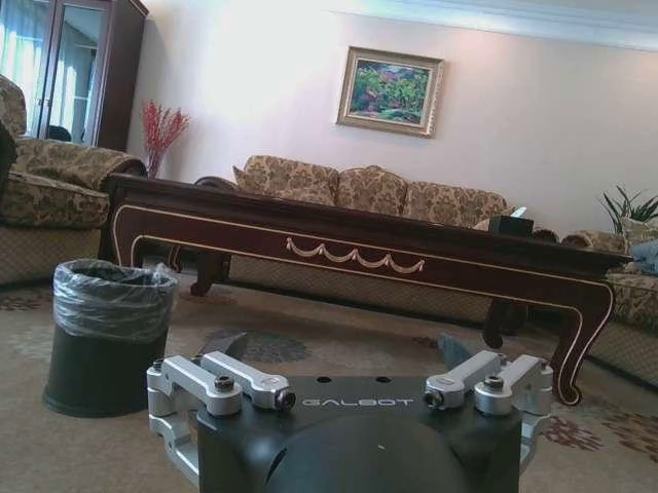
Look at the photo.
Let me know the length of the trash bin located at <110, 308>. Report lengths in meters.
0.34
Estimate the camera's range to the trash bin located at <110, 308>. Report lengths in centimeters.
75
